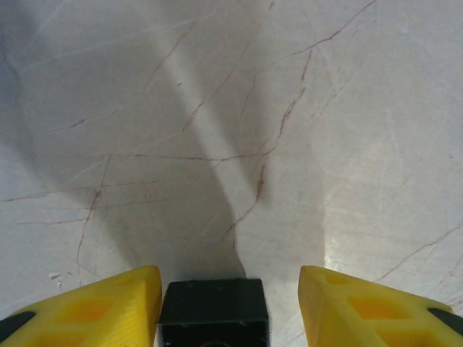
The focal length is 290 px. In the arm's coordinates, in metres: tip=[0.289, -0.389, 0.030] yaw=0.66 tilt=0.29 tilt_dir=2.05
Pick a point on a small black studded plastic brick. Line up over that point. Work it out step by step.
Small black studded plastic brick: at (213, 311)
Going straight down, the gripper lands at: (229, 281)
Gap right in the picture: about -0.006 m
Gap up in the picture: about -0.001 m
Picture right, in the arm's axes = (cos(yaw), sin(yaw)) = (cos(0.66), sin(0.66)) = (0.790, 0.613)
Picture up, in the arm's axes = (-sin(yaw), cos(yaw)) = (-0.613, 0.790)
Move = gap right * picture right + gap up * picture up = -0.006 * (0.790, 0.613) + (-0.001) * (-0.613, 0.790) = (-0.004, -0.004) m
Target = tip + move = (0.289, -0.389) + (-0.004, -0.004) = (0.285, -0.393) m
Distance to move = sqrt((-0.004)^2 + (-0.004)^2) = 0.006 m
Already lined up (within 0.02 m)? 0.006 < 0.02, so yes
